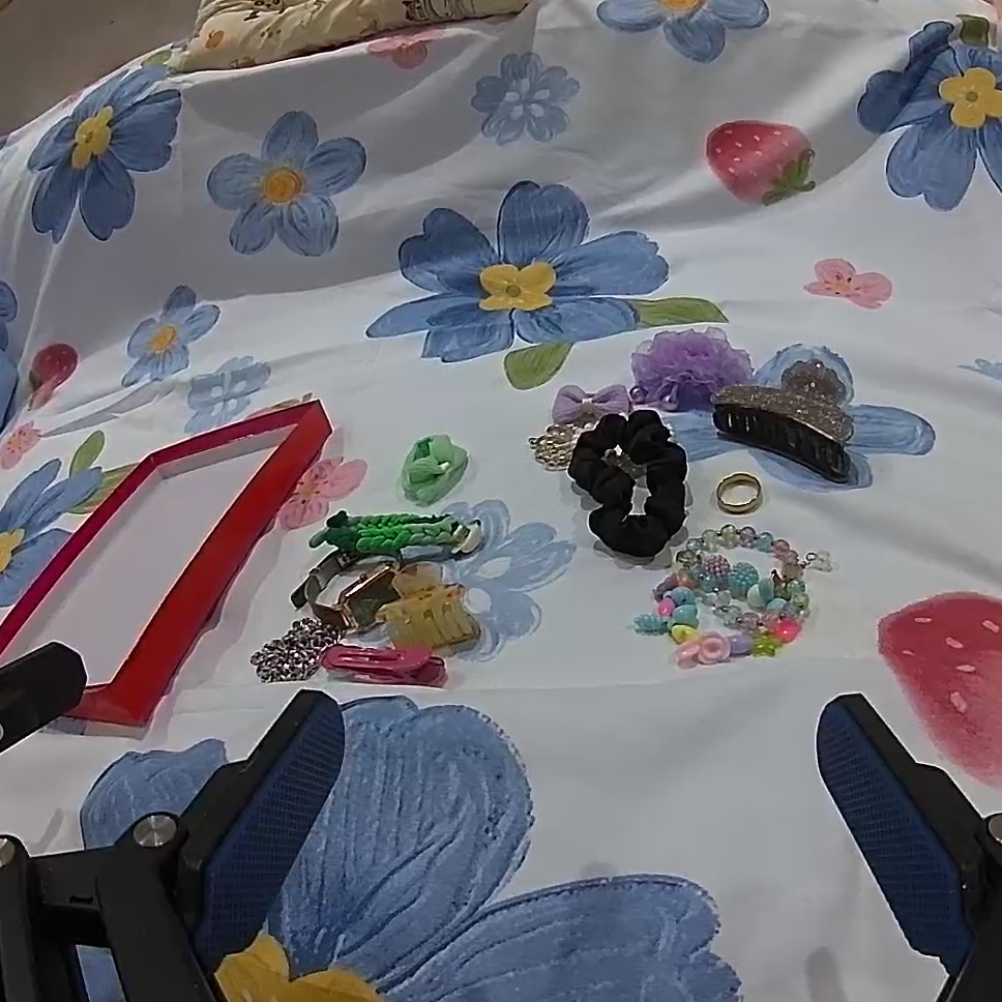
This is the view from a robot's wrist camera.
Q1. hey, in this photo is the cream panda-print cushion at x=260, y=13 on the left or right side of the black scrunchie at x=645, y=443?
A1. left

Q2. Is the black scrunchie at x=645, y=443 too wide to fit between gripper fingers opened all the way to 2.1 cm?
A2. yes

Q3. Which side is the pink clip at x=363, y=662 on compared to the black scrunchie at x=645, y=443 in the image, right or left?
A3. left

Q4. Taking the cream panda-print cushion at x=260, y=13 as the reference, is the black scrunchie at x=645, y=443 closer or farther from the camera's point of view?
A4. closer

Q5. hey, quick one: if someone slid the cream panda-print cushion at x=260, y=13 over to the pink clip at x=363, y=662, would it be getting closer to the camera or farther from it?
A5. closer

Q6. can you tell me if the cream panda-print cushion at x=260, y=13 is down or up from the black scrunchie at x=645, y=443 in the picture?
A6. up

